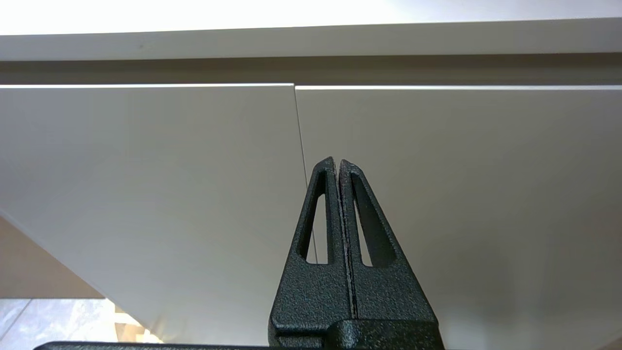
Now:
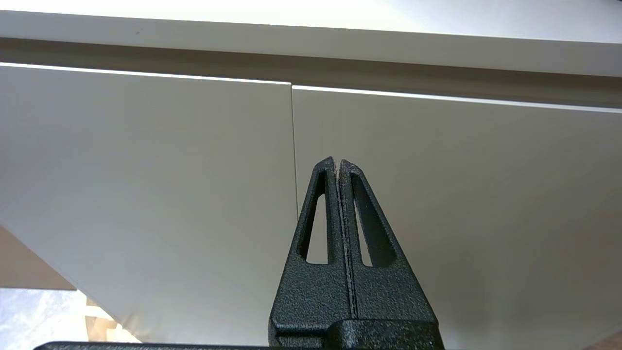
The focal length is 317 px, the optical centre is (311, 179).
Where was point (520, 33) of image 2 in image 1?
[523, 15]
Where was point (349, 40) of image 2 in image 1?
[347, 36]
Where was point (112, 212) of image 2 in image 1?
[132, 221]
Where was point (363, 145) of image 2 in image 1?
[370, 141]
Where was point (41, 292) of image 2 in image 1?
[73, 302]
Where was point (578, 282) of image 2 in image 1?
[606, 268]
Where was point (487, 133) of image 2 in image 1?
[496, 120]
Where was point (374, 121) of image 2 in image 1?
[378, 116]
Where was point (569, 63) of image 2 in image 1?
[578, 42]
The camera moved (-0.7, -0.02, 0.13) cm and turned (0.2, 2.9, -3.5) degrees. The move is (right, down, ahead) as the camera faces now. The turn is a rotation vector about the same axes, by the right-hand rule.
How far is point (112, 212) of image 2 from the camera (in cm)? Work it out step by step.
Match in image 1: (132, 221)
Lens distortion: small
Corrected for the turn = (132, 221) rotated by (-0.2, -2.9, 3.5) degrees = (108, 212)
Parallax in x = 108 - 112 = -4 px, too small to triangulate
Depth by eye ≈ 43.3 cm
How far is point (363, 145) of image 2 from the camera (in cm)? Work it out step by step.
Match in image 1: (370, 141)
Lens distortion: small
Corrected for the turn = (370, 141) rotated by (-0.2, -2.9, 3.5) degrees = (356, 146)
Parallax in x = 356 - 363 = -7 px, too small to triangulate
Depth by eye ≈ 29.8 cm
